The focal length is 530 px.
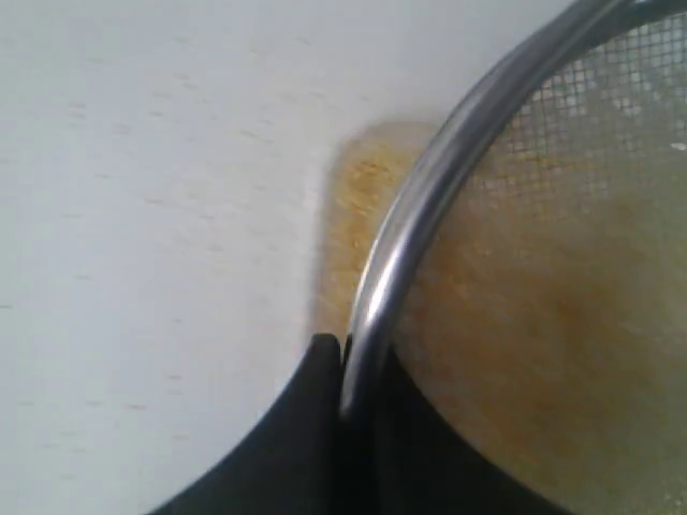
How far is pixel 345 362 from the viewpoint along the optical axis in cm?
10.3

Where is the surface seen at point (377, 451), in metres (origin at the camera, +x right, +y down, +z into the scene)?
(0.005, 0.031, 0.075)

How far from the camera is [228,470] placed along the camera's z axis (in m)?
0.07

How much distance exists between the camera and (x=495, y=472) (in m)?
0.07

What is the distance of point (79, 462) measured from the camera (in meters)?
0.18

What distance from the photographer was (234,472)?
6.8cm

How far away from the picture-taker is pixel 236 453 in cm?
7.3

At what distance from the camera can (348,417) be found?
0.311ft

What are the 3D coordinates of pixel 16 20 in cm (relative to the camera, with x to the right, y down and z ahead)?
(-10.9, -7.1, 17.9)

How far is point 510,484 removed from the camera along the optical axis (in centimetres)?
6.5

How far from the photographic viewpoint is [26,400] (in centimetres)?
18.2

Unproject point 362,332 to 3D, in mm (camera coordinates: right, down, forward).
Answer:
(4, 19, 103)
